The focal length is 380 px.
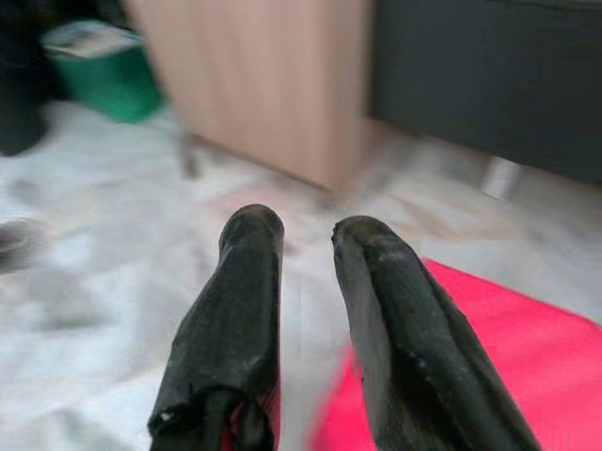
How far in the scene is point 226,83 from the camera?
0.97 m

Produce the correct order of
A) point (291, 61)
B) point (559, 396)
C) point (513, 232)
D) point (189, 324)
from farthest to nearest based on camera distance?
point (513, 232) → point (291, 61) → point (559, 396) → point (189, 324)

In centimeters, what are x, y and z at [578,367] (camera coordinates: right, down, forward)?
(29.4, 15.2, 38.1)

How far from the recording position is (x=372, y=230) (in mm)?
85

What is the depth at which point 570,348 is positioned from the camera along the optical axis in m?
0.39

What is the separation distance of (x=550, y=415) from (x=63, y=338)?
3.353ft

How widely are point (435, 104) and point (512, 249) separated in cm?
41.7

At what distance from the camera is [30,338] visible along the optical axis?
95.5 cm

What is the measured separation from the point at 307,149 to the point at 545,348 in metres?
0.71

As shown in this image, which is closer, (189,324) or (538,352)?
(189,324)

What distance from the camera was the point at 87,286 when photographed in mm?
1039

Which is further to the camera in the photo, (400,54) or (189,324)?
(400,54)

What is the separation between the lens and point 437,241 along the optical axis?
98.5 centimetres

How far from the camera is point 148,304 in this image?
97.4 centimetres

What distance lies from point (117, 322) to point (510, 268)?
992 mm

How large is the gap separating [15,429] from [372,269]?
1087 millimetres

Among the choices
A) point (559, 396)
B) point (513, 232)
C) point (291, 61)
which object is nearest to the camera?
point (559, 396)

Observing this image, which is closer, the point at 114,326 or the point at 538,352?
the point at 538,352

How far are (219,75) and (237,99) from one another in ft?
0.24

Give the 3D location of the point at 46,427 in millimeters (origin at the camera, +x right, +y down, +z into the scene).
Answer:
(-544, 458, 829)

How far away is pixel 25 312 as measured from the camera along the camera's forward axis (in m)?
1.01

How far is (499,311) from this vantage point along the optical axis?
42.9 cm

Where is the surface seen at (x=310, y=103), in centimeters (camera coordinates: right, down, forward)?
(3.7, -26.9, 86.3)
